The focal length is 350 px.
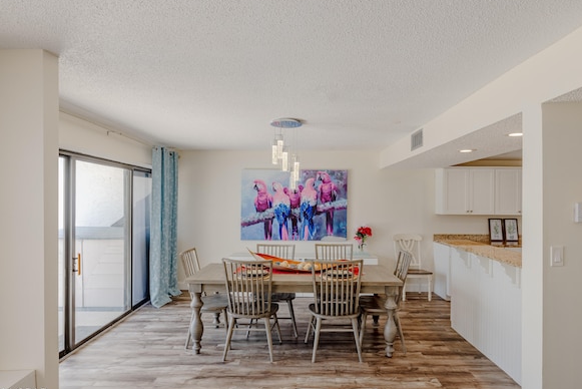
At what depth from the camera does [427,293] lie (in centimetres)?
574

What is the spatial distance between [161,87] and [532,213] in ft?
8.81

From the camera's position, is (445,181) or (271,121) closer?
(271,121)

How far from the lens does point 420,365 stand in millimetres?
3145

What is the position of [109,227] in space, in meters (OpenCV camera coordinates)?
(-2.21, 0.40, 4.30)

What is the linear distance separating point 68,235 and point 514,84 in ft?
13.0

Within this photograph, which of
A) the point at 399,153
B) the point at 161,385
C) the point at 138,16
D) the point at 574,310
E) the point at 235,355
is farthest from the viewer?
the point at 399,153

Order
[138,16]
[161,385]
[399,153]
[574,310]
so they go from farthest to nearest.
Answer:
1. [399,153]
2. [161,385]
3. [574,310]
4. [138,16]

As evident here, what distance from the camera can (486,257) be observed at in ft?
10.5

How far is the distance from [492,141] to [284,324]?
10.0 feet

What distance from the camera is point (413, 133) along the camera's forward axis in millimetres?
4132

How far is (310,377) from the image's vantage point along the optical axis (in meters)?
2.94

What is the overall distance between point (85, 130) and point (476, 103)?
3.65 metres

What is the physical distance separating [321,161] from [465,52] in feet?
12.7

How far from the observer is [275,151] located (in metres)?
3.56

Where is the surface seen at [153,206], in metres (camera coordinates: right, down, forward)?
(-1.97, 0.17, 5.06)

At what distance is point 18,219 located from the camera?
2091 mm

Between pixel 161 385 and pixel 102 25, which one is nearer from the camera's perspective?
pixel 102 25

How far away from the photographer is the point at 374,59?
2132mm

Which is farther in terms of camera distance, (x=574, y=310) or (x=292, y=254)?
(x=292, y=254)

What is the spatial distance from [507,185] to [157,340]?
5370 mm

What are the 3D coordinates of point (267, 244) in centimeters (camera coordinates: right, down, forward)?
(-38, 82, 580)

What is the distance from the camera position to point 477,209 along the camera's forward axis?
5.43 meters
